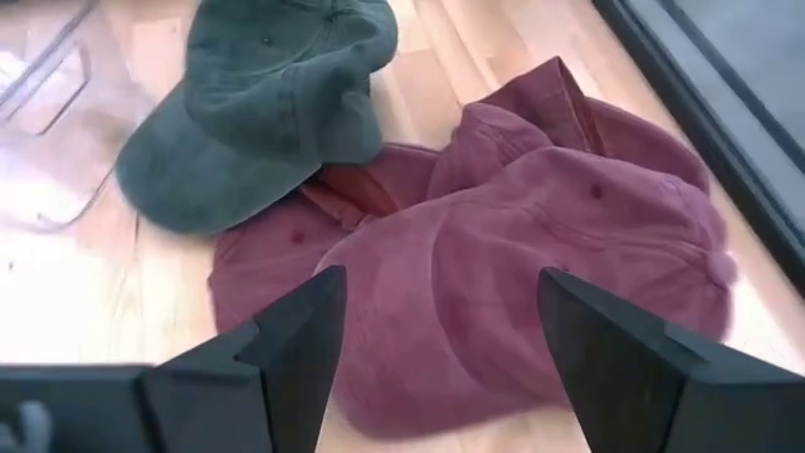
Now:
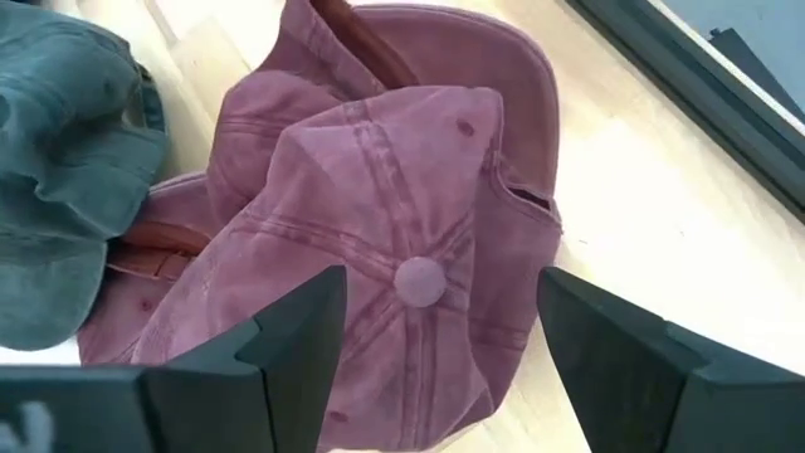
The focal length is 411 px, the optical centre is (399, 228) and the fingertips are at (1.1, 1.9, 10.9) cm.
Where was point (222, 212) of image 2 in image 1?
[438, 185]
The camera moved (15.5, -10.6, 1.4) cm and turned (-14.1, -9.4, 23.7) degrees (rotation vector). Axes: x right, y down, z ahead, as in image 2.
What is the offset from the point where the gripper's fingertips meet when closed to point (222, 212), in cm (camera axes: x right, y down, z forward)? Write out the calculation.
Match in image 1: (438, 185)
Lens distortion: small
Corrected for the turn = (438, 185) rotated by (14.1, 9.4, -23.7) degrees = (466, 50)
Parallax in x = 466 - 222 = 244 px
Pixels from centre = 466 - 399 = 67 px
Depth = (focal length * move right - pixels from centre * move ahead) / parallax = (411 * 15.5 - 67 * 1.4) / 244 = (6370.5 - 93.8) / 244 = 6276.7 / 244 = 25.7 cm
Right of the camera ~ -11.2 cm
Down from the camera ~ -1.1 cm
From the fingertips = (right, down, depth) - fingertips = (-11.2, -1.1, 25.7) - (1.1, 1.9, 10.9) = (-12.3, -3.0, 14.8) cm
Between the fingers? no
